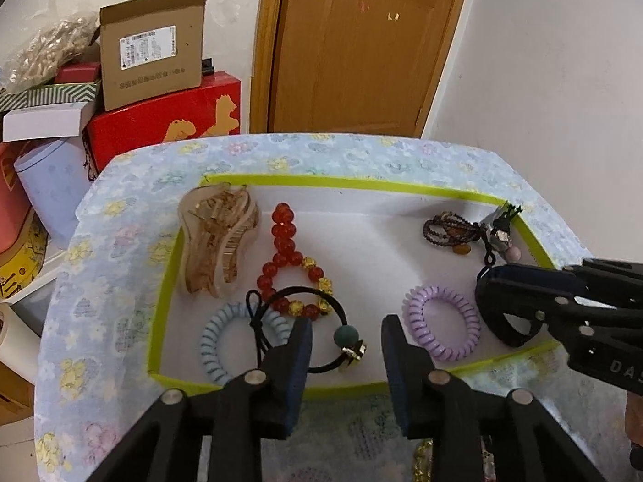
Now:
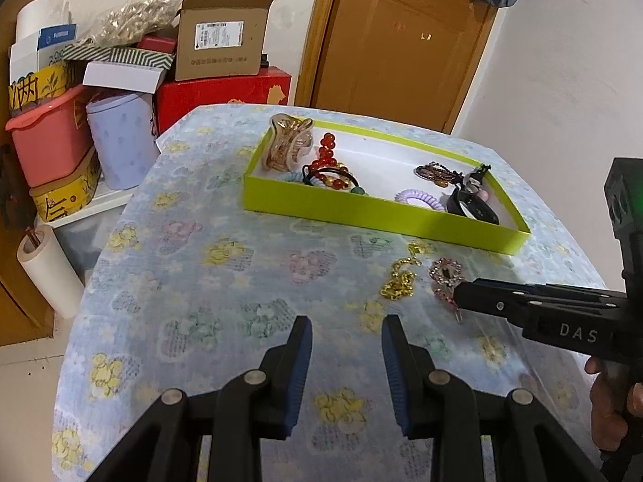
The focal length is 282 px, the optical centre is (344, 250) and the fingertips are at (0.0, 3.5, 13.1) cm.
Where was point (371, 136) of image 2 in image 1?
[349, 186]
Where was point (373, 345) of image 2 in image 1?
out of view
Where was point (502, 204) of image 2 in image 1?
[538, 262]
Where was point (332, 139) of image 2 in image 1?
[289, 213]
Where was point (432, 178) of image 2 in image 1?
[448, 242]
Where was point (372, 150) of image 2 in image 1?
[353, 206]
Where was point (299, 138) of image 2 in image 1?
[234, 225]
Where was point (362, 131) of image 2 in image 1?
[335, 181]
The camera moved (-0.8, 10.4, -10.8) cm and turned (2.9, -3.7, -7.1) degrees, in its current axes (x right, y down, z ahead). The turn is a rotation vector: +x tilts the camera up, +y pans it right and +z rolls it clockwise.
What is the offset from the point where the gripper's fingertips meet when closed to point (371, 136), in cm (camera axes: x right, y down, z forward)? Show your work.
In image 1: (349, 186)
Lens distortion: too large to triangulate
Depth ≈ 32.9 cm
Right of the camera ≈ 3.3 cm
Down from the camera ≈ -14.1 cm
Offset = (right, down, depth) - fingertips = (3.3, -14.1, 32.9) - (0.0, 3.5, 13.1) = (3.3, -17.6, 19.8) cm
Would the fingertips close on that exact spot? no
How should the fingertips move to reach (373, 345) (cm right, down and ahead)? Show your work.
In image 1: out of view, so can't triangulate
Depth ≈ 16.3 cm
Right of the camera ≈ 1.7 cm
Down from the camera ≈ 5.8 cm
Offset = (right, down, depth) - fingertips = (1.7, 5.8, 16.3) - (0.0, 3.5, 13.1) = (1.7, 2.3, 3.2) cm
Would the fingertips close on that exact spot? no
